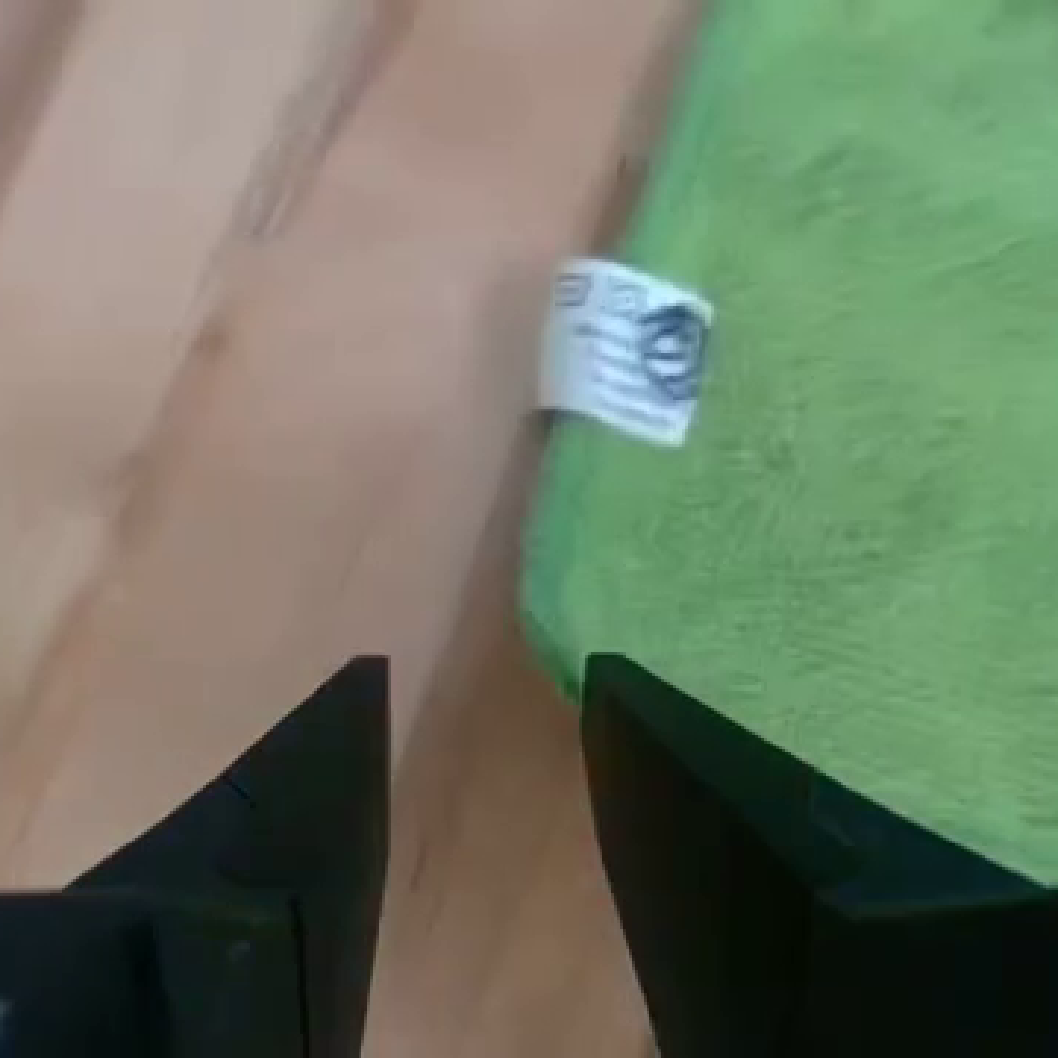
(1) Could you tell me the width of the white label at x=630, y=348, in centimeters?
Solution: Approx. 2.1 cm
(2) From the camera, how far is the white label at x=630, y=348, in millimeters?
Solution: Approx. 125 mm
